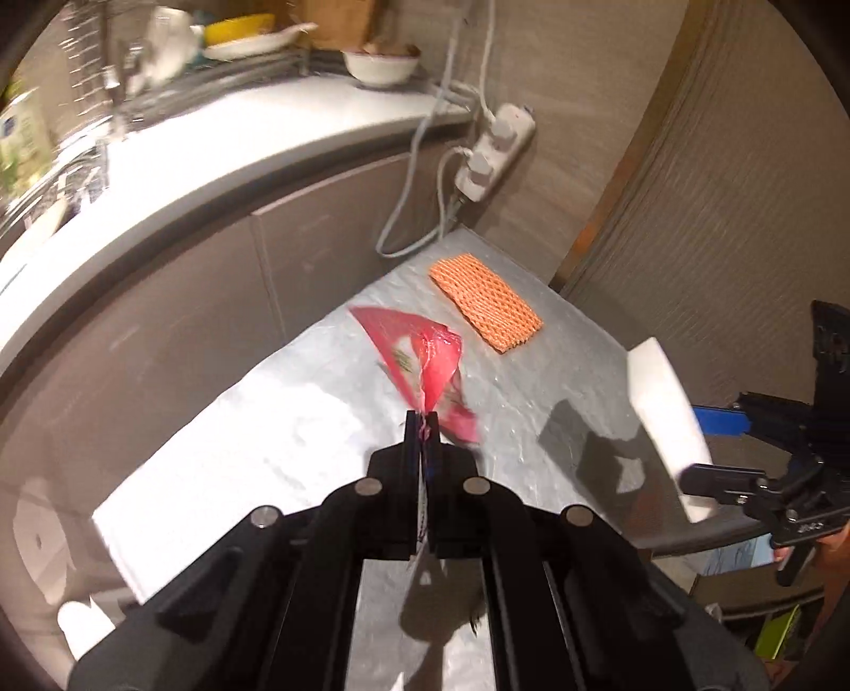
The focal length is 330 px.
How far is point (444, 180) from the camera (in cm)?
46.2
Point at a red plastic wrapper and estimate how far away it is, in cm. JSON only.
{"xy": [420, 351], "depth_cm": 14.9}
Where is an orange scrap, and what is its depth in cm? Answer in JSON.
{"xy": [500, 315], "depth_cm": 34.7}
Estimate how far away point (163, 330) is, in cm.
24.9
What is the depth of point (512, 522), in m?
0.064
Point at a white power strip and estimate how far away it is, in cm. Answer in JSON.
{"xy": [511, 128], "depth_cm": 34.2}
